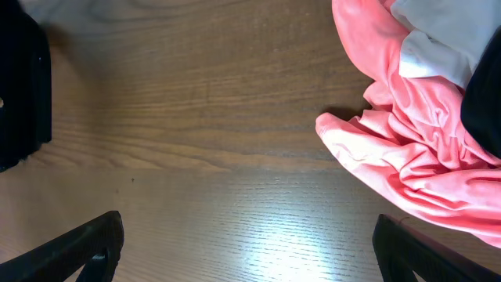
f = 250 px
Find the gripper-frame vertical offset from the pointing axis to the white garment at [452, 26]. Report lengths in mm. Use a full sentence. In the gripper's own frame, the vertical correction needed to align with the white garment at [452, 26] is 70 millimeters up.
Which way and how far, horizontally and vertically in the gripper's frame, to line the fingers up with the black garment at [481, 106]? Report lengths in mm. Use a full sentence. The in-plane displacement from the gripper axis to the black garment at [481, 106] amounts to 156 millimeters right and 21 millimeters up.
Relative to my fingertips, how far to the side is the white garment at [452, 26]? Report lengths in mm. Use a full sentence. For the fingers to line up with the white garment at [452, 26], the hand should shift 146 millimeters right.
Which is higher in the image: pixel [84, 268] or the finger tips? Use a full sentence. In the image, the finger tips appear higher than pixel [84, 268].
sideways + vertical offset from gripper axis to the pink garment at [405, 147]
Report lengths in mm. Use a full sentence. To line the gripper up with the pink garment at [405, 147] in its own frame, it should move 128 millimeters right and 20 millimeters down.
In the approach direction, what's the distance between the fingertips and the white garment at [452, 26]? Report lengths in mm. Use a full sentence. In the pointing direction, the distance still to close between the jaws and the white garment at [452, 26] is 126 millimeters.
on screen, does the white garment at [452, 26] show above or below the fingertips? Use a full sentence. In the camera image, the white garment at [452, 26] is above the fingertips.
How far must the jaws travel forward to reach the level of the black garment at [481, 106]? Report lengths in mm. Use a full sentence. The approach-axis offset between the TCP and the black garment at [481, 106] is 93 millimeters.
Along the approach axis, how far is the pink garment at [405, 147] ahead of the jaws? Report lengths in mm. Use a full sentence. Counting only the direction the gripper points, the pink garment at [405, 147] is ahead of the jaw tips by 114 millimeters.
